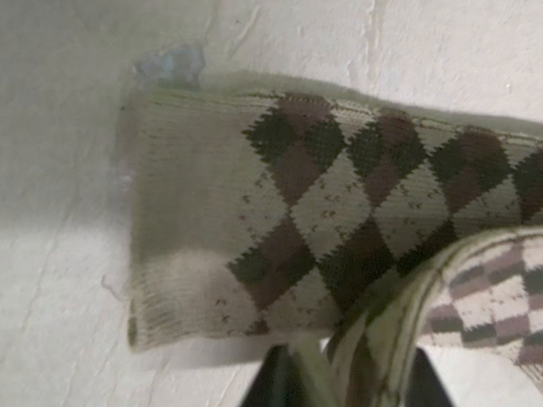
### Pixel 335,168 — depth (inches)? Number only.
4.8

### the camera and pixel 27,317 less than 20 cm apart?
Yes

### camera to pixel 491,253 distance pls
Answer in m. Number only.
0.129

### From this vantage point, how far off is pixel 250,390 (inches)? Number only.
3.5

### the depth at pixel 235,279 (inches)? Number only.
5.4

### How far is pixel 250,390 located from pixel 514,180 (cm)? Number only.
10.2

